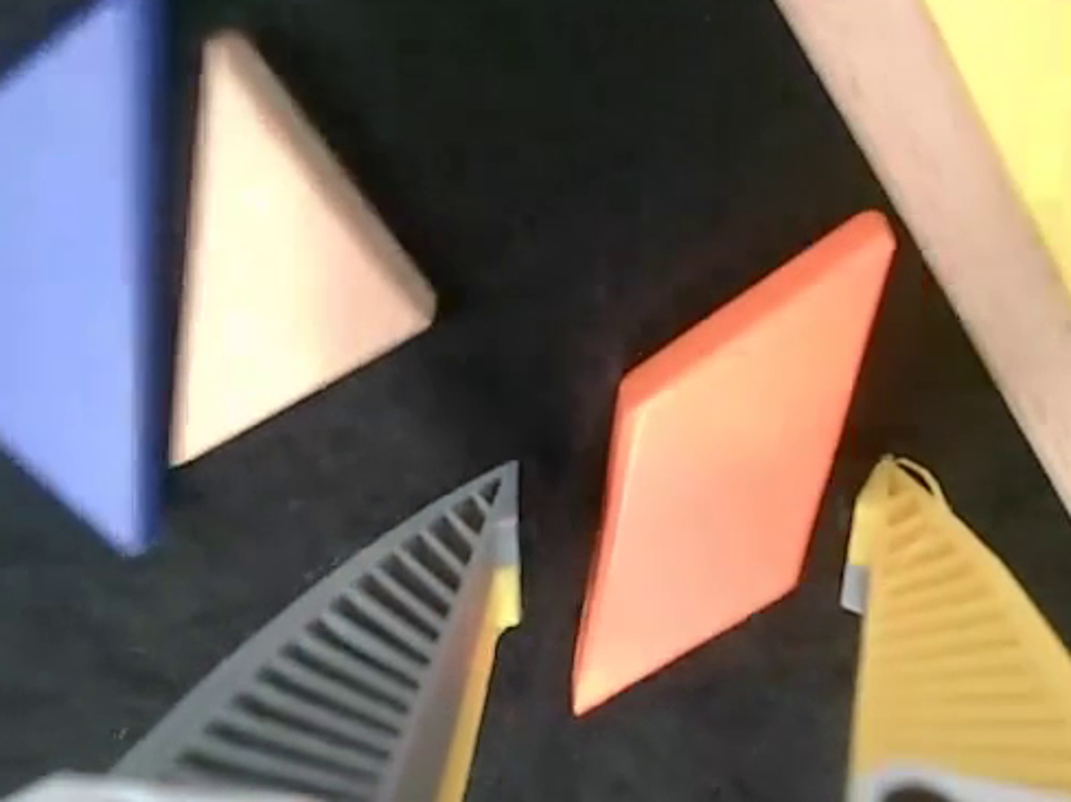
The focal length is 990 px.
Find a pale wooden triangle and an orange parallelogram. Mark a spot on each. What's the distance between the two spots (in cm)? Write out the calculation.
Pale wooden triangle: at (281, 279), depth ≈ 9.7 cm
Orange parallelogram: at (728, 454), depth ≈ 11.0 cm
Difference in the image plane ≈ 4.9 cm
Depth difference = 11.0 - 9.7 = 1.3 cm
Distance = √(difference in the image plane² + depth difference²) = √(4.9² + 1.3²) = 5.1 cm
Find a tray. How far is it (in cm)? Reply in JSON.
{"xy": [958, 202], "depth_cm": 9.9}
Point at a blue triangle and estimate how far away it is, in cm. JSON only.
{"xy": [38, 248], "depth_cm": 9.5}
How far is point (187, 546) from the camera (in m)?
0.12
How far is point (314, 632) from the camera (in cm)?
9.4
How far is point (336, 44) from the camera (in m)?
0.09
